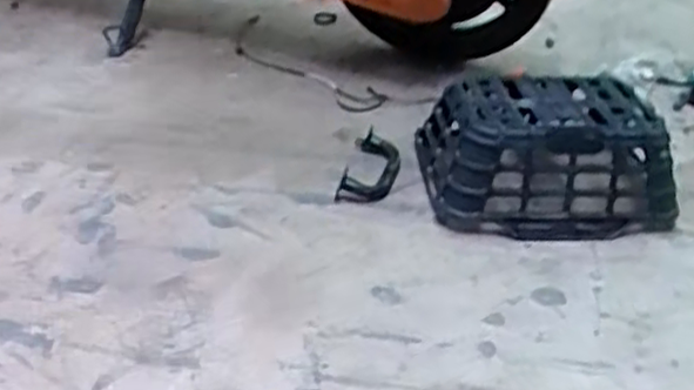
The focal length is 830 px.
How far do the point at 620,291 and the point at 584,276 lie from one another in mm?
44

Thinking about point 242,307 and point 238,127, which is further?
point 238,127

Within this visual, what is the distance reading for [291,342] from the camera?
90.9 cm

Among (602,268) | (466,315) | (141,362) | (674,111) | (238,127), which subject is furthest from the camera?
(674,111)

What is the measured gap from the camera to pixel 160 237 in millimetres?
1024

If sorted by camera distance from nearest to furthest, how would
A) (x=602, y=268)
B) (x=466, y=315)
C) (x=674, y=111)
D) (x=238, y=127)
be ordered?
1. (x=466, y=315)
2. (x=602, y=268)
3. (x=238, y=127)
4. (x=674, y=111)

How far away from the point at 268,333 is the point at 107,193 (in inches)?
12.43

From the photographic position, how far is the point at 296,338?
3.008 ft

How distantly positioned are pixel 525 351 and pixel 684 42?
884mm

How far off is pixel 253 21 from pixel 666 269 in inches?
32.01

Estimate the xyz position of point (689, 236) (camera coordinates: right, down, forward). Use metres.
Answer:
(0.439, 0.055, 1.115)

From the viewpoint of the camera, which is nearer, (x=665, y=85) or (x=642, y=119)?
(x=642, y=119)

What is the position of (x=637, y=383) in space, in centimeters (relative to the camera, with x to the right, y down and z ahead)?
(30.4, 20.0, 89.9)

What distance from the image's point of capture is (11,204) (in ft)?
3.386

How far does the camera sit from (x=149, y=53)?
1.349 meters

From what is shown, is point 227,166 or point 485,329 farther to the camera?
point 227,166

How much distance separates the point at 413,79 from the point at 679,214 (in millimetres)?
499

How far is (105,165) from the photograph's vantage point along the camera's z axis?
1.117 m

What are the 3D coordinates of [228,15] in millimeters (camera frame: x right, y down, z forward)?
(-219, -328, 1523)

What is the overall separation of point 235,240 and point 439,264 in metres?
0.256

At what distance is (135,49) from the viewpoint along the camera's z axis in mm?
1353

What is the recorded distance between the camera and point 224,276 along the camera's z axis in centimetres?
99.6

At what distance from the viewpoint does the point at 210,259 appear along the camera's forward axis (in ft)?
3.314
